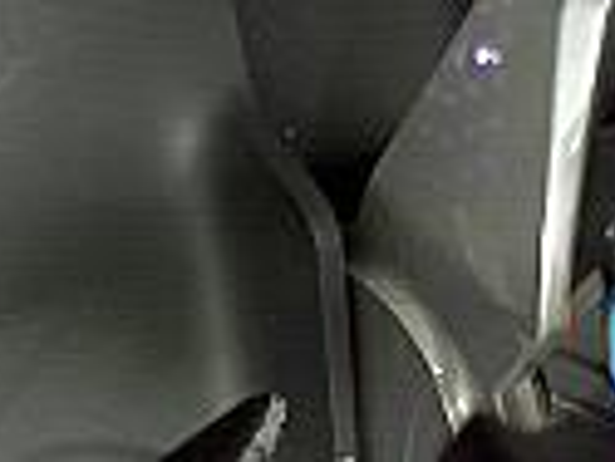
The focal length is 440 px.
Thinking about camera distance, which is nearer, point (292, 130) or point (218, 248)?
point (218, 248)

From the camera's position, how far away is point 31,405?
146mm

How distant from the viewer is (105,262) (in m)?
0.154

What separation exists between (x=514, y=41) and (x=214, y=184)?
10.7cm

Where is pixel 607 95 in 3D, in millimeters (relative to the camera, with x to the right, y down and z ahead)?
(75, -34, 107)

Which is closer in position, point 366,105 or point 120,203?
point 120,203

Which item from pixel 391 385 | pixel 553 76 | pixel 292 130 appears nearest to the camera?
pixel 553 76

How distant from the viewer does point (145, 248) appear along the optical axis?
160 millimetres

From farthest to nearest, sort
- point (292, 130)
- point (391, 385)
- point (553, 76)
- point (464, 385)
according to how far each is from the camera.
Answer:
point (292, 130) > point (391, 385) > point (464, 385) > point (553, 76)

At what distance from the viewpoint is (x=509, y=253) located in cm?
11.6

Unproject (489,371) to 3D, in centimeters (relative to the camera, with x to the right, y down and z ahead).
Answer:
(5.3, 4.1, 12.4)

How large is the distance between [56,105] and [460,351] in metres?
0.147

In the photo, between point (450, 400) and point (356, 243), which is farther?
point (356, 243)

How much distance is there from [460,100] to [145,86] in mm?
105

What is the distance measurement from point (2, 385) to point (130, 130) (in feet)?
0.301

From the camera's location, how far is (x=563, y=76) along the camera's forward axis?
0.105m

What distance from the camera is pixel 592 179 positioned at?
107mm

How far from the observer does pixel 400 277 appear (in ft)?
0.476

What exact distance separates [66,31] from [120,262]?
7.6 cm

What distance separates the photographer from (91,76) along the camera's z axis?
148 millimetres

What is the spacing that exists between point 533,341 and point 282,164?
9.7cm

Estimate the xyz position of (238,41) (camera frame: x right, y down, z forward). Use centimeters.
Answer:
(-2.6, -7.3, 17.3)

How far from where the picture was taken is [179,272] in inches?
6.55
